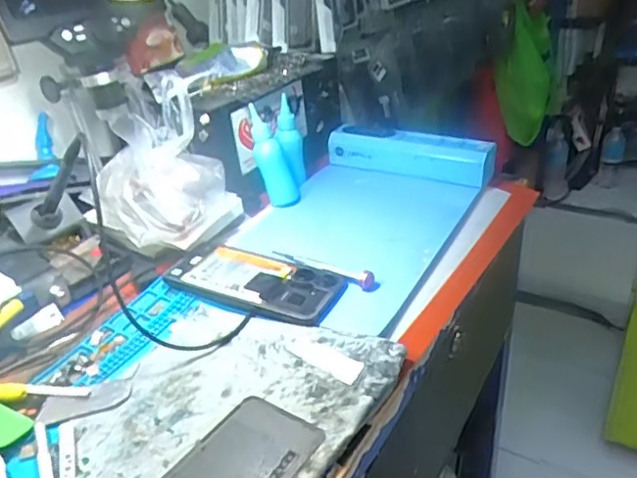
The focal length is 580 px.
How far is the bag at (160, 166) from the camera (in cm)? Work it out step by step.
Edge pixels: (126, 112), (190, 248)
Real size across the view ≈ 16.4 cm
Apparent size = sqrt((190 - 126)^2 + (248 - 112)^2) = 150 px
Distance from the camera = focal length * real size / apparent size = 580 * 16.4 / 150 = 63.4 cm
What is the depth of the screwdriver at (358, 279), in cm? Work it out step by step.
Edge pixels: (273, 251), (374, 289)
Real size across the view ≈ 10.7 cm
Apparent size = sqrt((374 - 273)^2 + (289 - 251)^2) = 108 px
Distance from the camera = focal length * real size / apparent size = 580 * 10.7 / 108 = 57.5 cm
